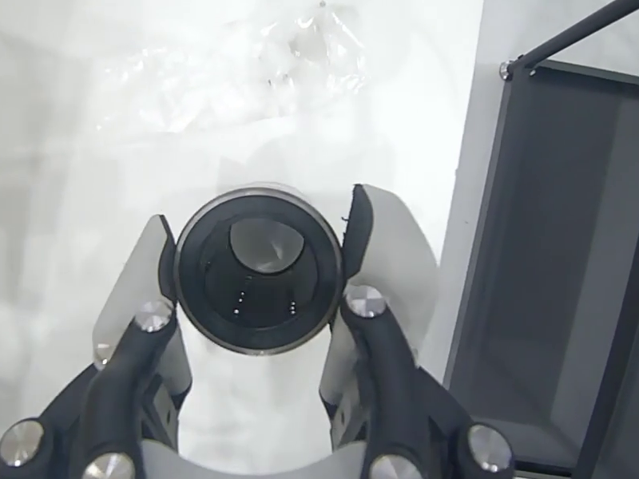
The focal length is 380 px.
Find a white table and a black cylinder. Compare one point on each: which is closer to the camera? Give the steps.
White table: pixel (13, 13), depth ≈ 18.1 cm
Black cylinder: pixel (259, 286), depth ≈ 11.7 cm
Comparison: 11.7 < 18.1
Answer: black cylinder
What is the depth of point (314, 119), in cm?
17.5
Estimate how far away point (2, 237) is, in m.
0.197
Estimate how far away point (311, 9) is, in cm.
16.9
